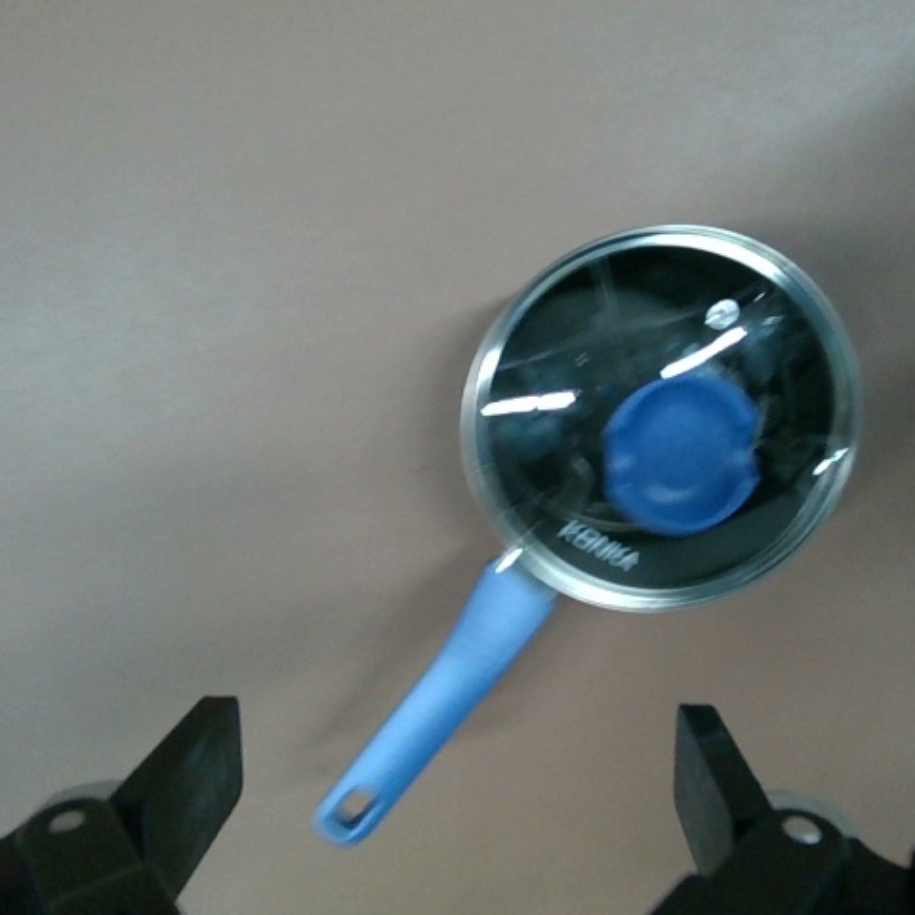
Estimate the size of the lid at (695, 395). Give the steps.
True span ≈ 17.2 cm
Edge pixels: (494, 523), (832, 309)
Span in pixels = sqrt((832 - 494)^2 + (523 - 309)^2) = 400 px
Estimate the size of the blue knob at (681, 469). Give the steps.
True span ≈ 6.0 cm
Edge pixels: (681, 376), (681, 534)
Span in pixels = 534 - 376 = 158 px
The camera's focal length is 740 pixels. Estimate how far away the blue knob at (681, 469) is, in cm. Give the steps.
Depth = focal length * true span / span in pixels = 740 * 6.0 / 158 = 28.1 cm
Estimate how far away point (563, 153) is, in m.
0.379
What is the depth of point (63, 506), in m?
0.428
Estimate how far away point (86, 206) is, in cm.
38.9
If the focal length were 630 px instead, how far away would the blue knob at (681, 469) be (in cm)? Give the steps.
Depth = focal length * true span / span in pixels = 630 * 6.0 / 158 = 23.9 cm
